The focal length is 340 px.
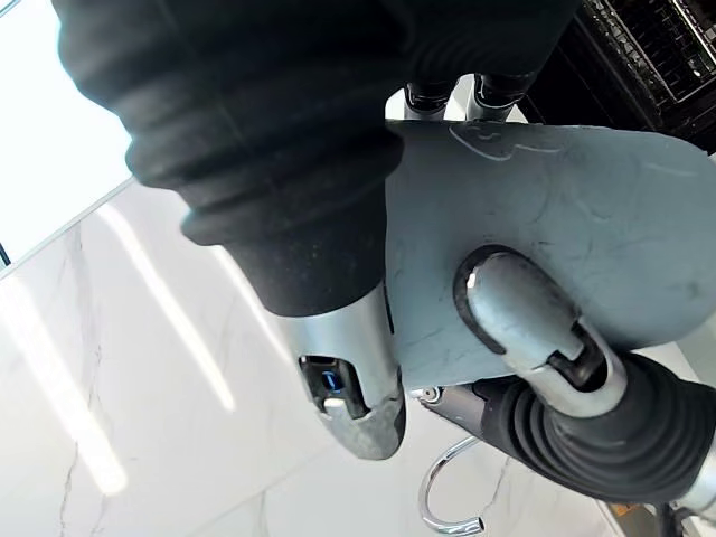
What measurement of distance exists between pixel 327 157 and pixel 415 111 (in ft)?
0.339

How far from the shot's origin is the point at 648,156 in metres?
0.093

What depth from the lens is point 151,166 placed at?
5.3cm

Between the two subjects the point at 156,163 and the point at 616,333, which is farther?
the point at 616,333

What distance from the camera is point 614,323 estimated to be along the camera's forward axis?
92mm

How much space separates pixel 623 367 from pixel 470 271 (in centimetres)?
4.5

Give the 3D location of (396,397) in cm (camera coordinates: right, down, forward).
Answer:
(1.2, 2.8, 8.2)

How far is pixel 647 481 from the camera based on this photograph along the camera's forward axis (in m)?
0.083

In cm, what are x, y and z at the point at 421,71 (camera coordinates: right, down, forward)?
(1.5, -4.4, 7.1)

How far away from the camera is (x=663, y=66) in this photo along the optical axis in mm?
376

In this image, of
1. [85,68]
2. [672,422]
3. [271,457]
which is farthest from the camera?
[271,457]

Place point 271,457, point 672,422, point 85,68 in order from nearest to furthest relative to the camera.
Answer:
1. point 85,68
2. point 672,422
3. point 271,457

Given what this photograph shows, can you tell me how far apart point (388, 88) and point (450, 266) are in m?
0.044

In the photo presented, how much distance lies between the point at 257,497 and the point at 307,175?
65.4 centimetres

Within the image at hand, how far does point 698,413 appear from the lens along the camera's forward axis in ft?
0.266

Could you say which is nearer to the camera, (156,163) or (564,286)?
(156,163)

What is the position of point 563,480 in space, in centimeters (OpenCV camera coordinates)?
(6.3, 5.8, 9.8)

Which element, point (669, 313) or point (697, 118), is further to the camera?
point (697, 118)

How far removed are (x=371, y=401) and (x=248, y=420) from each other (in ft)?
1.873

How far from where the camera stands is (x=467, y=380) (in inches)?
3.72

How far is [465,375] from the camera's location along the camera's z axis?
0.305 feet

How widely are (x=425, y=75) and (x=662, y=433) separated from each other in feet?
0.326

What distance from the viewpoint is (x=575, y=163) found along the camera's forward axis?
90 mm
